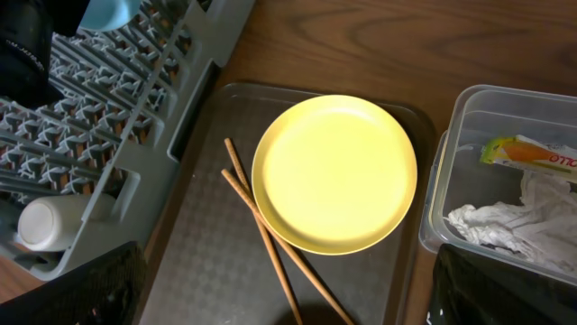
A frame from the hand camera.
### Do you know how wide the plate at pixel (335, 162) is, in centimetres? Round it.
19 centimetres.

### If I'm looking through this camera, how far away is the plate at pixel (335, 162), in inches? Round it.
14 inches.

